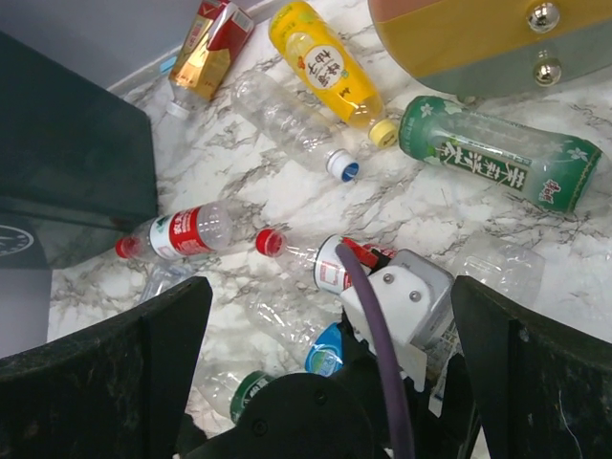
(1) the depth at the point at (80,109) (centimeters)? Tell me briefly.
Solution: The point at (80,109) has a depth from the camera of 62.7 cm.
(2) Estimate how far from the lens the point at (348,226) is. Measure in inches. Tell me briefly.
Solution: The distance from the camera to the point at (348,226) is 19.1 in.
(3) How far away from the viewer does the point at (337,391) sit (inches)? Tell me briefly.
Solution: The depth of the point at (337,391) is 6.8 in.
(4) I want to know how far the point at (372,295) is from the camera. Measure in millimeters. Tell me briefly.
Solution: From the viewpoint of this photo, the point at (372,295) is 210 mm away.
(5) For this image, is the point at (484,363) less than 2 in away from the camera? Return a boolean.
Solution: False
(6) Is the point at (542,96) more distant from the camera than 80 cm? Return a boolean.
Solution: False
